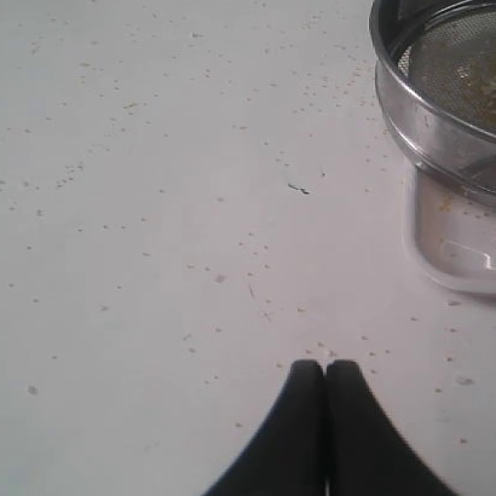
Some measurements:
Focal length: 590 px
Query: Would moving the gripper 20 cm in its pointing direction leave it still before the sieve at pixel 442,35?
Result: yep
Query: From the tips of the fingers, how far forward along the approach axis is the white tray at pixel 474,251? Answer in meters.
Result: Approx. 0.162 m.
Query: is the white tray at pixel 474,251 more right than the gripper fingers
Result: yep
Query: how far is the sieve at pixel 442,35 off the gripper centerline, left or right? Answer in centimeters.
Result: 7.7 cm right or so.
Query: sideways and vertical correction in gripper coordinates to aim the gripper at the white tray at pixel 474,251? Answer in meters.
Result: You'd move 0.074 m right and 0.029 m down.
